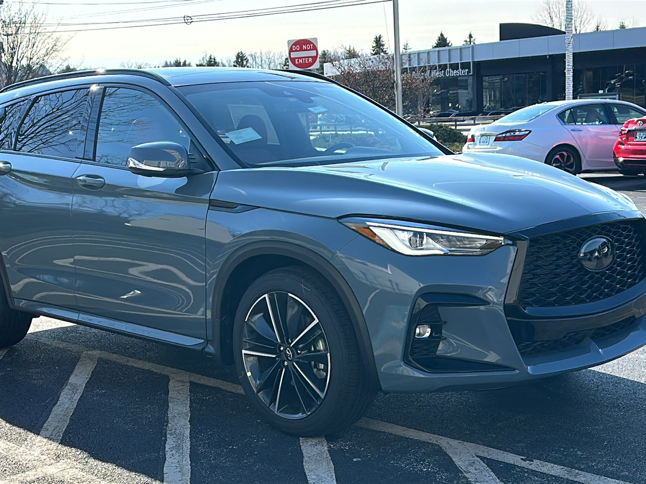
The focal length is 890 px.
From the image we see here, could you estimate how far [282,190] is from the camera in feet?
14.0

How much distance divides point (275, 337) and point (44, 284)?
191 centimetres

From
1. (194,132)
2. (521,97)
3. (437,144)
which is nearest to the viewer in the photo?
(194,132)

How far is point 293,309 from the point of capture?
4197 mm

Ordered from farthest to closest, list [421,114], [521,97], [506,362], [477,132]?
[521,97] → [421,114] → [477,132] → [506,362]

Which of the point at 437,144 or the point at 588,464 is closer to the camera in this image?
the point at 588,464

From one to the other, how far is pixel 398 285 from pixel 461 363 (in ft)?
1.42

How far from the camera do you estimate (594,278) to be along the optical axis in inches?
160

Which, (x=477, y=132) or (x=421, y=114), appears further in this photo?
(x=421, y=114)

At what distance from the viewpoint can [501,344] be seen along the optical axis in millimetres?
3749

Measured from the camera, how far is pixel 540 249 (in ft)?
12.6

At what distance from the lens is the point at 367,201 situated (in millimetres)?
3987

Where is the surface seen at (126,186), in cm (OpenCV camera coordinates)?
(-109, -31, 488)

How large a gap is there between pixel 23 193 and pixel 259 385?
2195mm

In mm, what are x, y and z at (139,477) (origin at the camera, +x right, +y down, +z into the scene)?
(-806, 1033, 3858)

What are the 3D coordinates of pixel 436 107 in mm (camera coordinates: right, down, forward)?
(8384, -9951, 66002)

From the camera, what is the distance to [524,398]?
4.82 m

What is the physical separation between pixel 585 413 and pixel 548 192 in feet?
3.96

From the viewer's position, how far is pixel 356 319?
12.9 feet

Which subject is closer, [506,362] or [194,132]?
[506,362]

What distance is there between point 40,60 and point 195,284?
122 ft

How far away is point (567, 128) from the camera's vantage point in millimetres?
16405

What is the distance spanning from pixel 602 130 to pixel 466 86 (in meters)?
47.2
